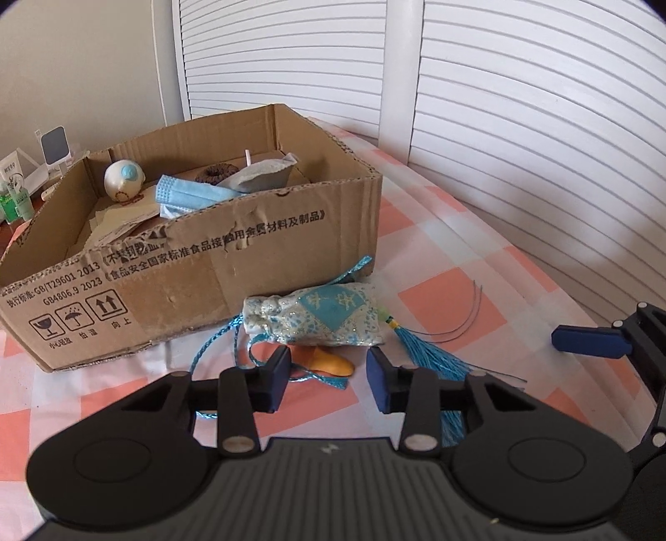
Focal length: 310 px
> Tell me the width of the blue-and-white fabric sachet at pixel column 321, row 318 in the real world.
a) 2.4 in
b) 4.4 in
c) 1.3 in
c) 1.3 in
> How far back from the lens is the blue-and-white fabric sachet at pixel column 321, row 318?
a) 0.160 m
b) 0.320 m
a) 0.160 m
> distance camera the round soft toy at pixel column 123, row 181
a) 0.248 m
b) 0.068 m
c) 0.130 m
a) 0.248 m
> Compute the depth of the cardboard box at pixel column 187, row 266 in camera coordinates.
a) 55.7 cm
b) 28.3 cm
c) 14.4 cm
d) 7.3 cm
c) 14.4 cm
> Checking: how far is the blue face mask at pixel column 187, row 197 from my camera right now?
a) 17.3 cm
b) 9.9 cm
a) 17.3 cm
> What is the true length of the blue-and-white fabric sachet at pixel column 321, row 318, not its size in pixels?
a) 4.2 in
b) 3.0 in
b) 3.0 in
